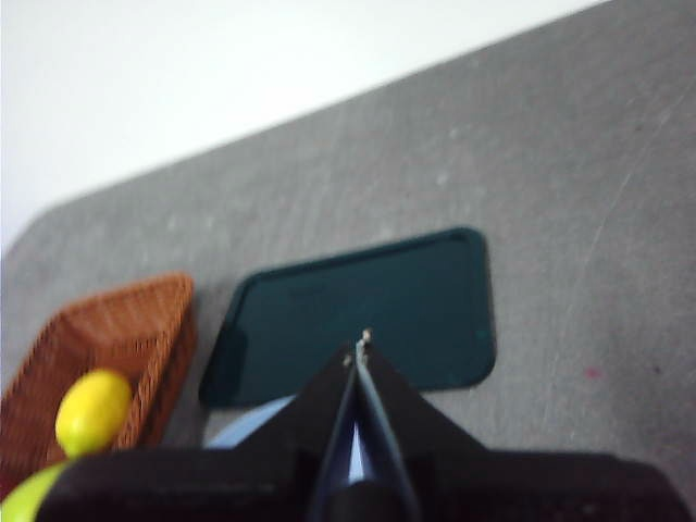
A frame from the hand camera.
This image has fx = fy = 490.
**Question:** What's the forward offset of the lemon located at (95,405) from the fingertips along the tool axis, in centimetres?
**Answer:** about 24.3 centimetres

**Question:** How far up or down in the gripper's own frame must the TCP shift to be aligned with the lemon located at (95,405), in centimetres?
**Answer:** 19.6 centimetres down

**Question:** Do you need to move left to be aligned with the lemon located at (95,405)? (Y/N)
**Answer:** Y

